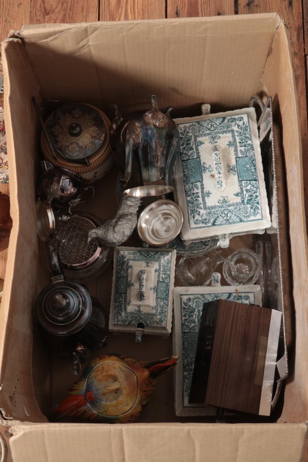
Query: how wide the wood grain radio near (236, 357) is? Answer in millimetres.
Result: 174
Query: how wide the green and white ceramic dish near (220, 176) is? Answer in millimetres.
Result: 163
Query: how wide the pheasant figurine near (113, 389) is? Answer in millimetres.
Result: 115
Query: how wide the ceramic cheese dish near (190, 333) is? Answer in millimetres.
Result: 164
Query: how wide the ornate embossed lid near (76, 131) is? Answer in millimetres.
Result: 115
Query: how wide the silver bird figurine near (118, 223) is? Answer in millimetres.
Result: 46
